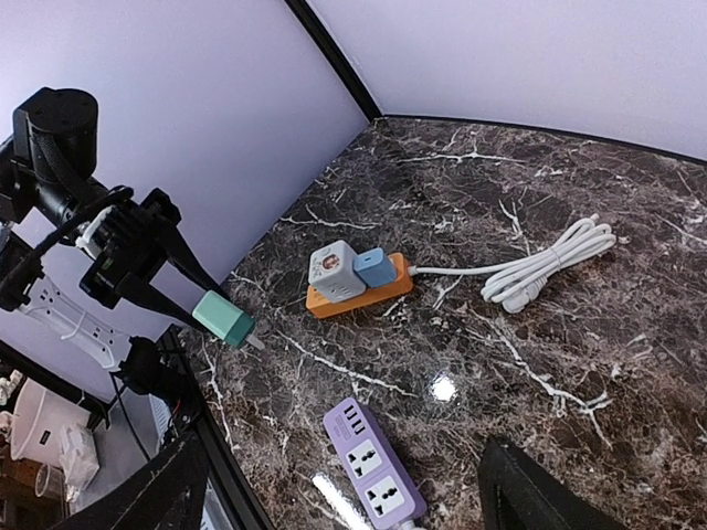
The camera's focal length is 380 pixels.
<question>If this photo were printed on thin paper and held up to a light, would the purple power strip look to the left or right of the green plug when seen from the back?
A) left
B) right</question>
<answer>A</answer>
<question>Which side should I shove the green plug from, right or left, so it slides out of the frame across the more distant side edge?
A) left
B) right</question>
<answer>A</answer>
